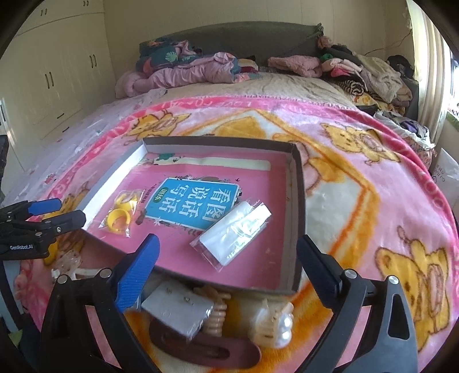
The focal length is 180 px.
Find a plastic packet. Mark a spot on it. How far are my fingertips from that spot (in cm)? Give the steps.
Where the fingertips would meet: at (229, 237), depth: about 12.9 cm
Plastic packet: at (233, 232), depth: about 17.8 cm
Ahead = object depth - fingertip depth = 17.8 - 12.9 = 4.9 cm
Right of the fingertips: about 0.4 cm
Down from the fingertips: about 0.9 cm
Straight-line distance = sqrt(ahead^2 + right^2 + down^2) = sqrt(4.9^2 + 0.4^2 + 0.9^2) = 5.0 cm
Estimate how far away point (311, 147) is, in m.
0.319
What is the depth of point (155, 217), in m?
0.218
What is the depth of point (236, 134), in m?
0.380
